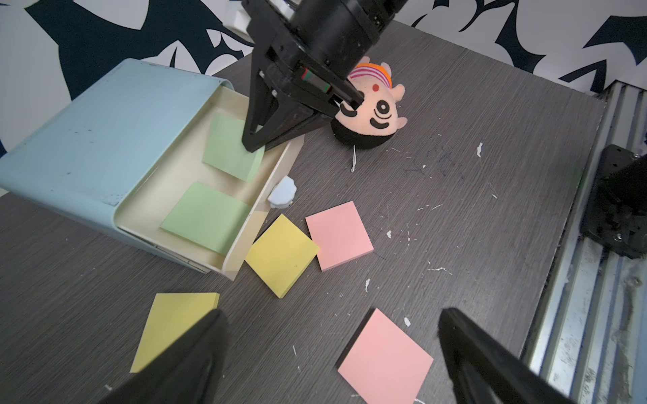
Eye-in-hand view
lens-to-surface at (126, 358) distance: 0.261 metres
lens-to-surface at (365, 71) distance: 0.402 metres
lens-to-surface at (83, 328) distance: 0.276 metres
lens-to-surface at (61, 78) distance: 0.370 metres
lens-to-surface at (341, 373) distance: 0.243 metres
